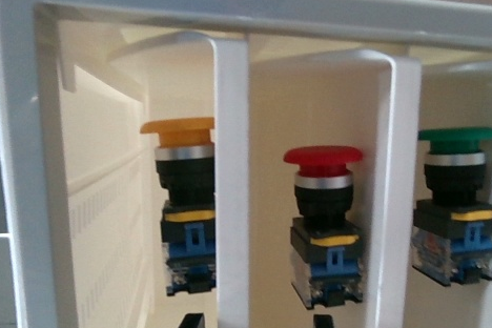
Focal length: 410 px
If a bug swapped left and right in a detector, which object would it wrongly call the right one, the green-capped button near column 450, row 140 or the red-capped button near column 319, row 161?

the red-capped button

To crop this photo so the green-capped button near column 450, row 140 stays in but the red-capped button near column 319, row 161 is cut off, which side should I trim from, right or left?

left

